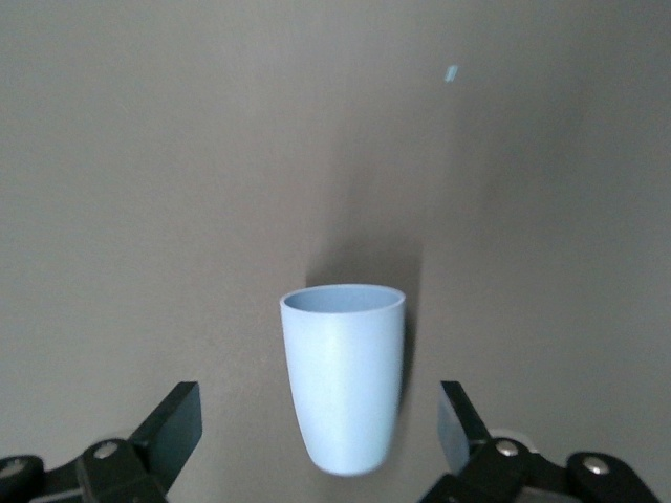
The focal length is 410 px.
[request] Tell me the distance from the viewpoint to the cup seen at (343, 330). (Unit: centimeters) Roughly is fine.
[reply] around 23 centimeters
[request] need width of the cup seen at (343, 330)
(Unit: centimeters) Roughly is fine.
[reply] around 7 centimeters
[request] How long is the cup seen at (343, 330) in actual size? (Unit: centimeters) Roughly is fine.
[reply] around 12 centimeters
